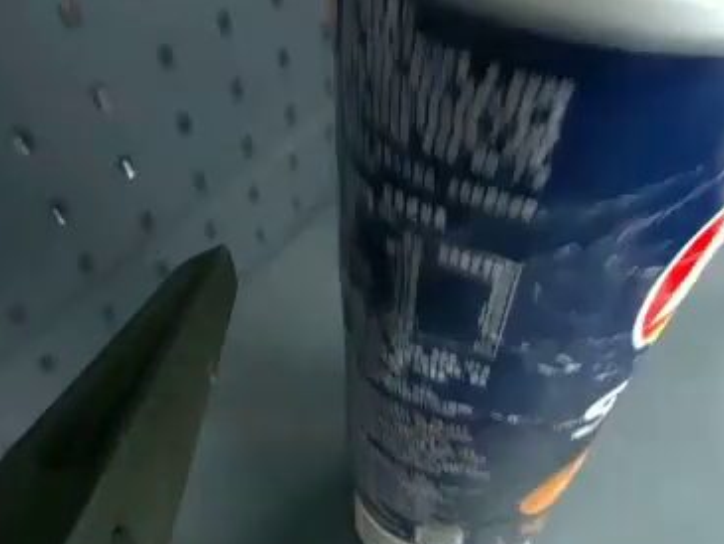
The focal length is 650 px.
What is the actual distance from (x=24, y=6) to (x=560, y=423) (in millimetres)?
166

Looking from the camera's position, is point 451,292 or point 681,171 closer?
point 681,171

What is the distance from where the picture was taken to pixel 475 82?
6.9 cm

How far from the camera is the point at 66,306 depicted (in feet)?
0.75

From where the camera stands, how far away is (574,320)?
0.09 meters

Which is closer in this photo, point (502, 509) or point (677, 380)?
point (502, 509)

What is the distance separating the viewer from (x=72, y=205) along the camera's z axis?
0.705ft

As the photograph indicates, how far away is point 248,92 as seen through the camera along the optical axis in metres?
0.26

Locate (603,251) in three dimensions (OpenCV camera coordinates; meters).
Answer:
(0.031, -0.003, 0.080)

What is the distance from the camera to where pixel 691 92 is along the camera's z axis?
0.209ft

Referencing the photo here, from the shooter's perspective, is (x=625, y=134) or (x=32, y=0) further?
(x=32, y=0)

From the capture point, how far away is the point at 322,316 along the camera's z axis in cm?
28.7

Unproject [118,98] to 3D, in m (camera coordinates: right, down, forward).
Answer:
(-0.074, -0.053, 0.212)

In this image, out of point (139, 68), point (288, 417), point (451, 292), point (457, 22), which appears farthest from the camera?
point (288, 417)

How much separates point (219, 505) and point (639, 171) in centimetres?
20.6

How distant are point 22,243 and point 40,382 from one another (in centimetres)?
5.4

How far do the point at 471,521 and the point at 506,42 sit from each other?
11.9 centimetres

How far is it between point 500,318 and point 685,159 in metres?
0.03

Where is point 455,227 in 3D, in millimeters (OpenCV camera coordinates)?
(12, -6, 84)

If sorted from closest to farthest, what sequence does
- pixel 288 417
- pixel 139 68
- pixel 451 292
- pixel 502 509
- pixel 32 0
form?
pixel 451 292
pixel 502 509
pixel 32 0
pixel 139 68
pixel 288 417

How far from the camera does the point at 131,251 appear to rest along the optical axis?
0.24 m

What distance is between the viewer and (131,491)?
0.09 metres

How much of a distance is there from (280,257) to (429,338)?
214 millimetres
